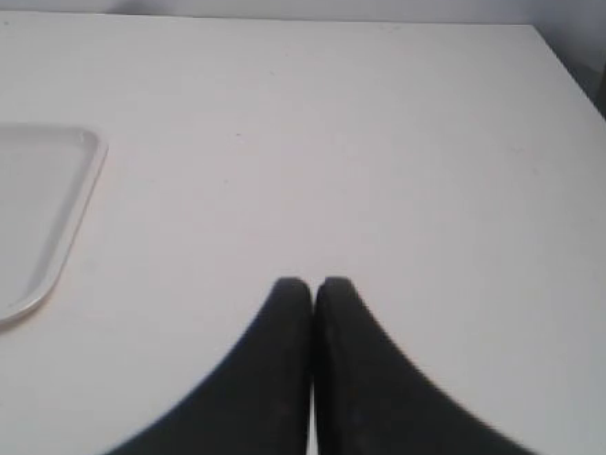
Under 1 m from the camera, point column 201, row 13?
yes

Need to know if point column 497, row 159 is further from the camera than point column 365, row 229.
yes

Tell me the distance from the viewpoint to point column 453, row 51.
around 0.648 m

Is point column 544, row 305 in excess of 0.6 m from the lens?
no

Need depth of point column 289, row 133 from the camera.
around 0.515 m

Please estimate how far point column 497, row 159 lies from point column 453, row 51.
around 0.194 m

I need to know if point column 276, row 106 is closer than 1 m to the camera.
yes

